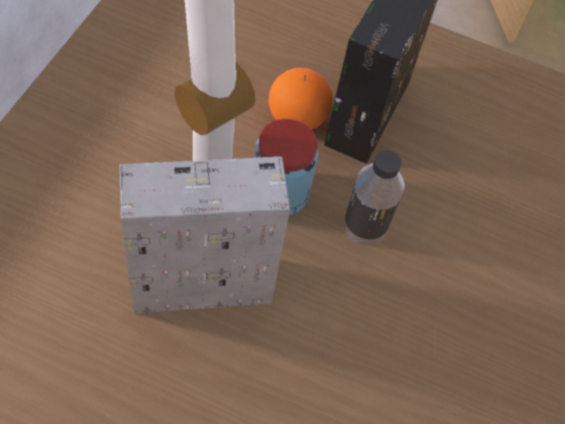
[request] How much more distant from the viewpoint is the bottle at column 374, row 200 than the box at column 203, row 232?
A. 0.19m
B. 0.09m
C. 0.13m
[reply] C. 0.13m
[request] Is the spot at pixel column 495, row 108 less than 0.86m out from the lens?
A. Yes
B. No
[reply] B. No
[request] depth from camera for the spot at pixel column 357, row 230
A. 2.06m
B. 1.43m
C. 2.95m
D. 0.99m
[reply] D. 0.99m
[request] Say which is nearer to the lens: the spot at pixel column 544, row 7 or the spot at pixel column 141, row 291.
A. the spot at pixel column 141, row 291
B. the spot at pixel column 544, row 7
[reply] A. the spot at pixel column 141, row 291
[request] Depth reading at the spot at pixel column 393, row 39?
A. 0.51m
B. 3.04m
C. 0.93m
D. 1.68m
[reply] C. 0.93m
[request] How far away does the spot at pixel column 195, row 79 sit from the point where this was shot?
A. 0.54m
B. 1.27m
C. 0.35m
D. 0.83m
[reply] D. 0.83m
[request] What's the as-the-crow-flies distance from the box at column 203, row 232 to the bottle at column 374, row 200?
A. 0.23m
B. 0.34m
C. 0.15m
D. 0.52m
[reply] A. 0.23m
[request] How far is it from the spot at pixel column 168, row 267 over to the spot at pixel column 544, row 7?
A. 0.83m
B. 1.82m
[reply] B. 1.82m
